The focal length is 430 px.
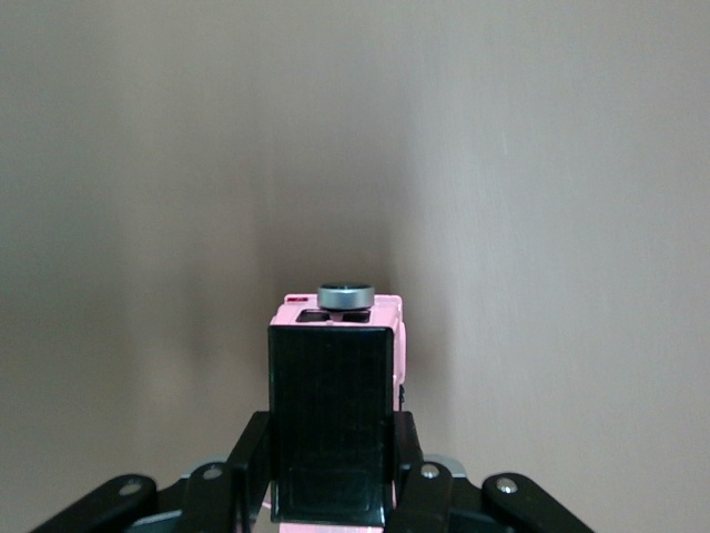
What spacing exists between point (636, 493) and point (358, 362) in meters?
0.159

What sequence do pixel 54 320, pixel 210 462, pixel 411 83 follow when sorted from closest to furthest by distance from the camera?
1. pixel 210 462
2. pixel 411 83
3. pixel 54 320

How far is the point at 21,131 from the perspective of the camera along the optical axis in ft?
0.647

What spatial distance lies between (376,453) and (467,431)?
8.2cm

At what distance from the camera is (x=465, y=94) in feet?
0.597

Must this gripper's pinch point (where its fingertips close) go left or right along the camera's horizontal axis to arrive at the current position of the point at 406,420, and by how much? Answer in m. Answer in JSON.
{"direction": "right", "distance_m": 0.027}

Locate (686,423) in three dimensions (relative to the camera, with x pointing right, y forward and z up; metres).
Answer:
(0.144, 0.188, -0.067)

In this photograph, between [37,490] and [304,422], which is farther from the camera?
[37,490]

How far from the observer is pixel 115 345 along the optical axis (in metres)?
0.204

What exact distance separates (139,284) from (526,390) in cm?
18.4

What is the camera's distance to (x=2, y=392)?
0.210 m

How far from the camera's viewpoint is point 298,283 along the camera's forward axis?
195mm

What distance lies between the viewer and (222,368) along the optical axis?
20.1 cm

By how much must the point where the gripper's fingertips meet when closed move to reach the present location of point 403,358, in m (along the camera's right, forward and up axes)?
(0.029, 0.015, 0.026)

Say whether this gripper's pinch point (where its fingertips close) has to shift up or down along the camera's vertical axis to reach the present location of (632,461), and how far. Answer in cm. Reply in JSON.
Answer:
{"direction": "down", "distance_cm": 2.3}

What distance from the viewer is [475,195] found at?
0.609 ft

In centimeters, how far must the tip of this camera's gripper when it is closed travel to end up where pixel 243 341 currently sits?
6.3

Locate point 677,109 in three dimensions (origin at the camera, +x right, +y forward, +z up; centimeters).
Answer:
(13.2, 17.6, 6.7)

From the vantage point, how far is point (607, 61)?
177 mm

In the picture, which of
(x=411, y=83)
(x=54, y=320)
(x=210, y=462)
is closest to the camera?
(x=210, y=462)

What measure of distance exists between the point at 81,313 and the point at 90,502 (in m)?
0.126

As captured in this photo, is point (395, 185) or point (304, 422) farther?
point (395, 185)

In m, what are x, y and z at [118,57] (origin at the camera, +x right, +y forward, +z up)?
(-0.108, 0.191, 0.096)

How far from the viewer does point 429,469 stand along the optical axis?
0.116 meters

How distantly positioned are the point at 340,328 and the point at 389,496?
5.3 centimetres

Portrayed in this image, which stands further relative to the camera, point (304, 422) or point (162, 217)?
point (162, 217)
